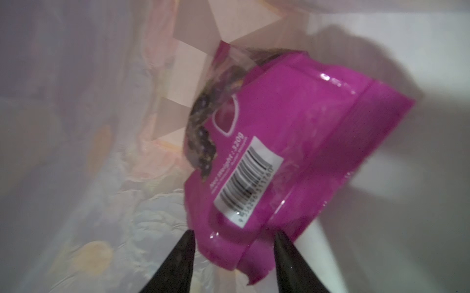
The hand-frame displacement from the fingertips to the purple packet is fourteen millimetres right, forty-eight millimetres up and twenty-one millimetres forward.
